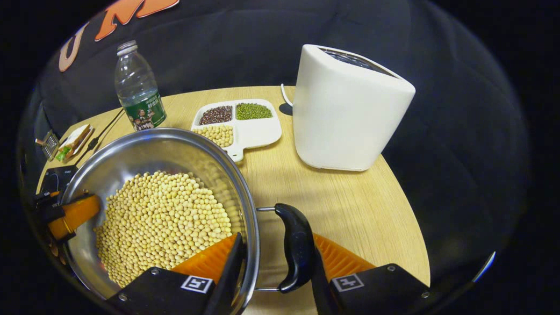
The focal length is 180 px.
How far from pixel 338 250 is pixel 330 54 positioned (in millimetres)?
350

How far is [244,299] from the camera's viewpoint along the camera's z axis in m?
0.074

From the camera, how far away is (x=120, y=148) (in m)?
0.174

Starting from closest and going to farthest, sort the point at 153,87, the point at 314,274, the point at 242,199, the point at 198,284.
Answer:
the point at 198,284, the point at 314,274, the point at 242,199, the point at 153,87

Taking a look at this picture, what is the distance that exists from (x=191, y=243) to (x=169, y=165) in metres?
0.125

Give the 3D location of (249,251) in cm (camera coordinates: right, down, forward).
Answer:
(-2.0, 7.3, 10.5)

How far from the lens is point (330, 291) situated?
58mm

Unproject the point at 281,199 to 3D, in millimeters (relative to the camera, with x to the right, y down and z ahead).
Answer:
(3, 66, 240)

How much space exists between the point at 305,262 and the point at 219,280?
6.0cm

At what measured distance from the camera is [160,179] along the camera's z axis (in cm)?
20.1

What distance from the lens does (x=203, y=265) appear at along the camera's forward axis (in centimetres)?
7.7

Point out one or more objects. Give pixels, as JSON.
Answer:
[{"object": "white toaster", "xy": [347, 108]}, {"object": "white tray", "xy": [242, 126]}]

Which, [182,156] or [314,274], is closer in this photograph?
[314,274]

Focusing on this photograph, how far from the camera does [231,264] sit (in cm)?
8.3

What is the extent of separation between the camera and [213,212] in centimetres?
18.3

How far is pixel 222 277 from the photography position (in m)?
0.068

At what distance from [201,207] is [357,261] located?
0.174 m

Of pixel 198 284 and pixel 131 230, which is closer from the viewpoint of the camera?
pixel 198 284
